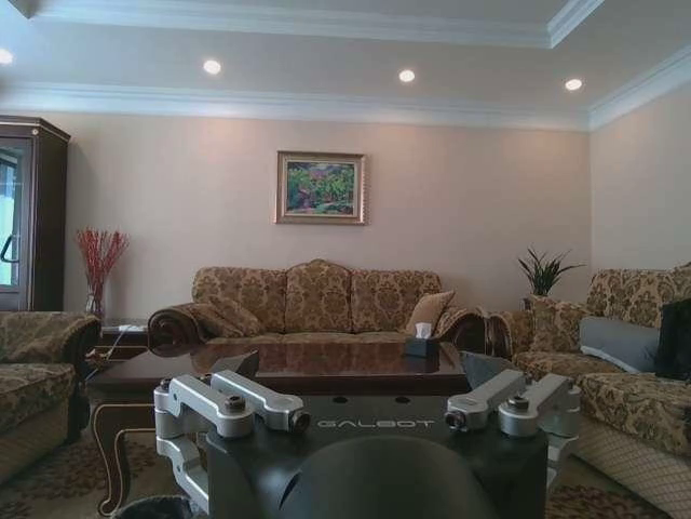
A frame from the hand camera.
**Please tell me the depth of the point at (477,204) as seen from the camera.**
~3.89 m

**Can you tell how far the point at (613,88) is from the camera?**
~3.59 m

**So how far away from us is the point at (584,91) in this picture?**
~3.66 m

